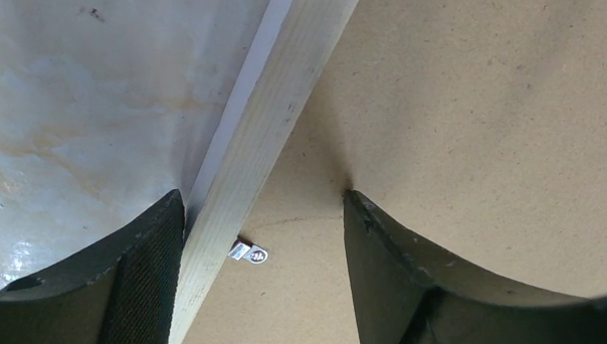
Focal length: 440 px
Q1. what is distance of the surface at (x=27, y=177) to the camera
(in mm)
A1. ~136 millimeters

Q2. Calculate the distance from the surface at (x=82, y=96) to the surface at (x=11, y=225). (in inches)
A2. ~2.4 inches

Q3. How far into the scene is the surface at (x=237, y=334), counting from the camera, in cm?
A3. ~19.6 centimeters

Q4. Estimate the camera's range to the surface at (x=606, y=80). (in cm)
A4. ~15.0 centimeters

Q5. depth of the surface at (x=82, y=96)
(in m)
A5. ~0.123 meters

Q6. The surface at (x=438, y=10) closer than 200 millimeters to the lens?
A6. Yes

